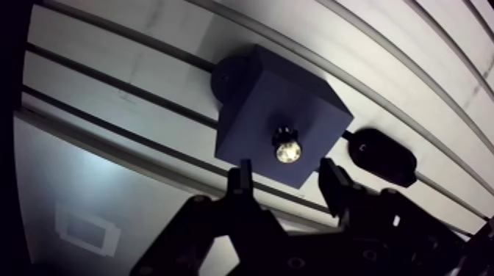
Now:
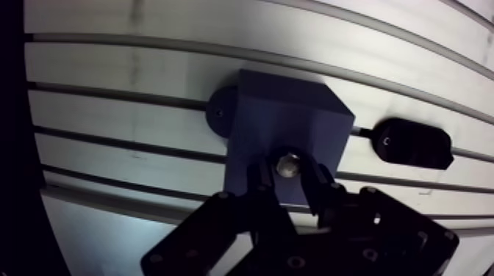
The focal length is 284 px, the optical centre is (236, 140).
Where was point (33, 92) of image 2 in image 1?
[38, 8]
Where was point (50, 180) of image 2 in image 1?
[26, 104]
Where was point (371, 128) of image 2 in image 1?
[352, 132]
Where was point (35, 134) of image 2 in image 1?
[26, 52]
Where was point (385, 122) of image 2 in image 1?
[366, 130]
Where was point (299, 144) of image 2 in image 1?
[299, 130]
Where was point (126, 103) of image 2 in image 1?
[134, 44]
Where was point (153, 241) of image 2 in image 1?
[117, 187]
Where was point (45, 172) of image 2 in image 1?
[24, 93]
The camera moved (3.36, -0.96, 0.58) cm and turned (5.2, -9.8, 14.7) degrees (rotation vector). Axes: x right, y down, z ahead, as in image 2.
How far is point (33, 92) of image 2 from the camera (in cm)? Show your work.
Same point in image 1: (38, 8)
Lens distortion: too large to triangulate
Depth by eye ≈ 23.1 cm
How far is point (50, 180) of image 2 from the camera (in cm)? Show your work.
Same point in image 1: (26, 104)
Lens distortion: too large to triangulate
Depth by eye ≈ 28.3 cm
